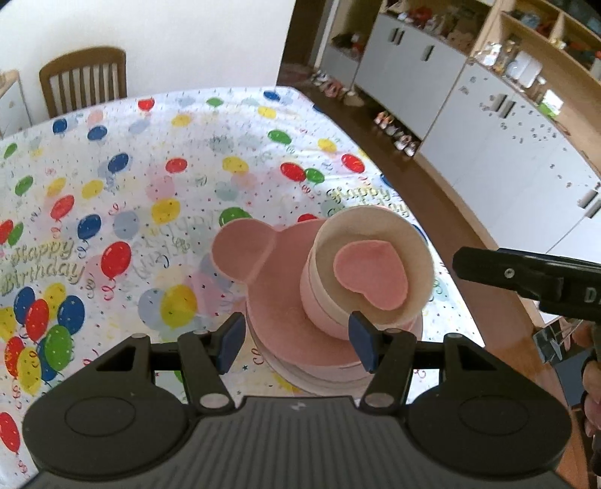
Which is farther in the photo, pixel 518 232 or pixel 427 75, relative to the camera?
pixel 427 75

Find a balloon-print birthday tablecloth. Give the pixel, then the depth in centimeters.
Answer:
(132, 188), 36.1 centimeters

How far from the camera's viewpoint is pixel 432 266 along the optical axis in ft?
0.766

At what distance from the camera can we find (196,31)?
0.889 meters

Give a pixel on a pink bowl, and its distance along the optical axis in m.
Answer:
(316, 301), 0.247 m

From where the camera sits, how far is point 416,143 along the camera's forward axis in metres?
2.043

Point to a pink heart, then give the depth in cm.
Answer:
[372,277], 26.3 cm

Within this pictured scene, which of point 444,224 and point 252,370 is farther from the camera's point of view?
point 444,224

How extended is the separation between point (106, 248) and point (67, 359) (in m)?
0.150

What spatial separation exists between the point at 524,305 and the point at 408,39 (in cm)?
221.8

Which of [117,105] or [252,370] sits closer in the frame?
[252,370]

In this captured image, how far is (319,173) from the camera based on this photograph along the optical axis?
468 millimetres

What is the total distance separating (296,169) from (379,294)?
0.283m

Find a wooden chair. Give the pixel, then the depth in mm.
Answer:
[85, 81], 777 mm

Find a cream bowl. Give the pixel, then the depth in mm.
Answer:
(379, 233), 270 mm

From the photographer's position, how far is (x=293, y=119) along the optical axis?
56.3 centimetres

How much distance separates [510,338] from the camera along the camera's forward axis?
132.3 cm

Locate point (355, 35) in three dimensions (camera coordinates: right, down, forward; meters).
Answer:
(0.574, -2.128, 2.137)

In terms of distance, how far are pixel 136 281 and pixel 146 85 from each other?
3.824ft

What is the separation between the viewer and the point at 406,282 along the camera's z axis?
0.256 meters

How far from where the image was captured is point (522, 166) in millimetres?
1282

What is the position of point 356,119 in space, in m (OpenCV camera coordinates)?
(0.529, -1.171, 2.269)
